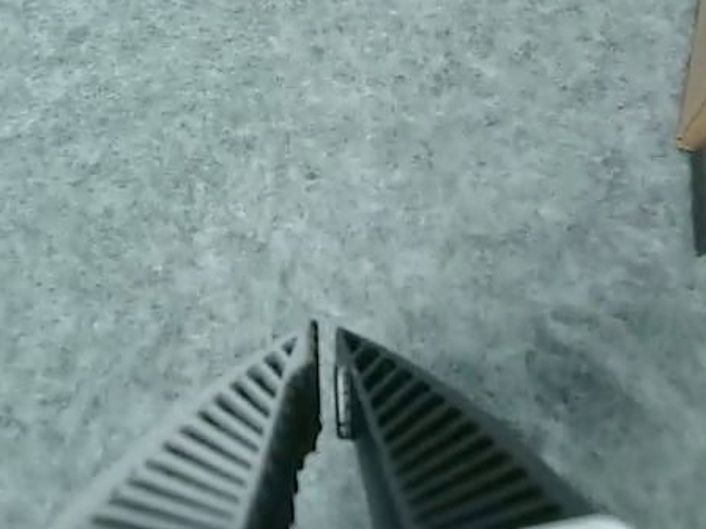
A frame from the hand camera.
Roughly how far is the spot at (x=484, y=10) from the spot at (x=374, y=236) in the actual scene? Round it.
0.09 metres

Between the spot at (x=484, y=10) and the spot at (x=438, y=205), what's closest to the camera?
the spot at (x=438, y=205)

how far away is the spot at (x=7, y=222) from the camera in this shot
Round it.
0.21 metres

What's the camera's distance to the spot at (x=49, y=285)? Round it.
0.20 metres

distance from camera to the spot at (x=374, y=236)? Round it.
0.20 metres

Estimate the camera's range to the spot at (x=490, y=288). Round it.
0.19 metres

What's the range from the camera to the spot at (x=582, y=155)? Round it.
0.21 metres

